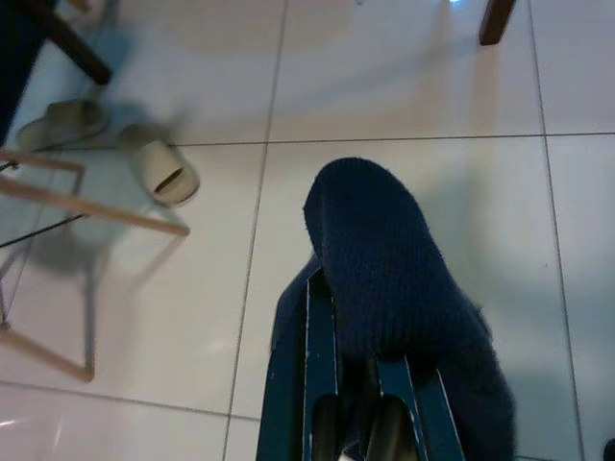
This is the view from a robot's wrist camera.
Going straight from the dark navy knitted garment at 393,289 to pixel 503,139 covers 84 centimeters.
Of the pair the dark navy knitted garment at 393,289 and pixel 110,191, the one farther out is pixel 110,191.
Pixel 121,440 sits 77 centimeters from the camera.
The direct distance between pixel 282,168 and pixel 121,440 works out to 64 centimeters.
